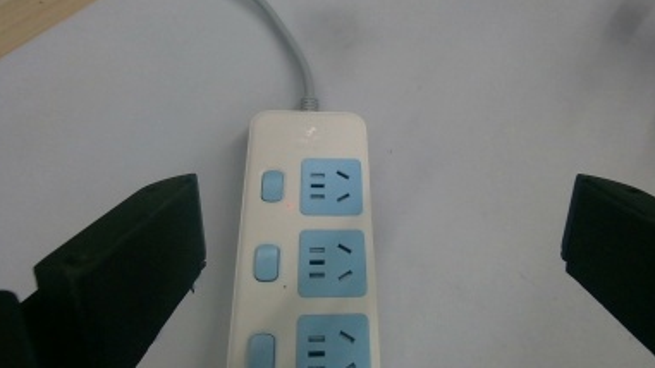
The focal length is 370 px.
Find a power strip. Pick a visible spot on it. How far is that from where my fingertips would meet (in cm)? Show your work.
Where the fingertips would meet: at (380, 186), depth ≈ 11.4 cm
Power strip: at (305, 296), depth ≈ 18.4 cm
Forward = object depth − fingertip depth = 18.4 − 11.4 = 7.0 cm
Right of the fingertips ≈ -3.1 cm
Down from the fingertips ≈ 5.9 cm
Distance = √(forward² + right² + down²) = √(7.0² + (-3.1)² + 5.9²) = 9.7 cm
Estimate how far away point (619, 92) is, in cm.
29.8
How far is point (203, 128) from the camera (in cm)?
25.0
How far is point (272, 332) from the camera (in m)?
0.176
